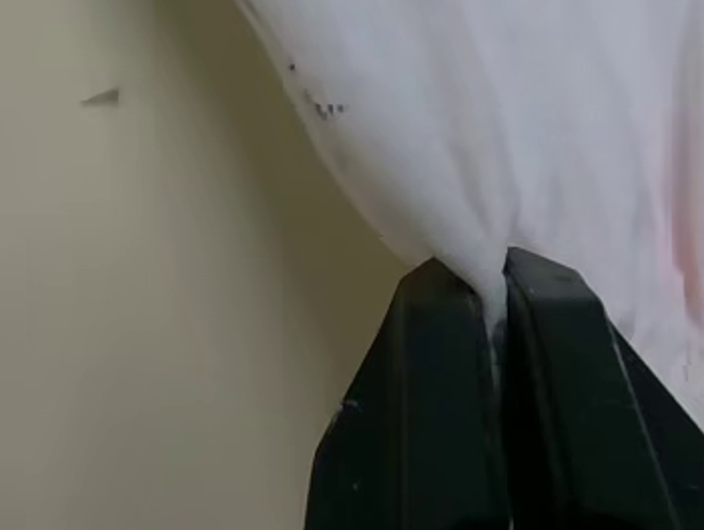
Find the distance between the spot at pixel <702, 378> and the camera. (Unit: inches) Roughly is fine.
5
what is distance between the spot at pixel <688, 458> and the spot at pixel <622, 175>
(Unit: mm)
67
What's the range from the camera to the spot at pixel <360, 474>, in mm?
64
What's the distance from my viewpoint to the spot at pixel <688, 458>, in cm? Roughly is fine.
6
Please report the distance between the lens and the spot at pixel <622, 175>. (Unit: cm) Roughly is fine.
12
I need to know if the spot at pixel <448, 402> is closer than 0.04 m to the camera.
No
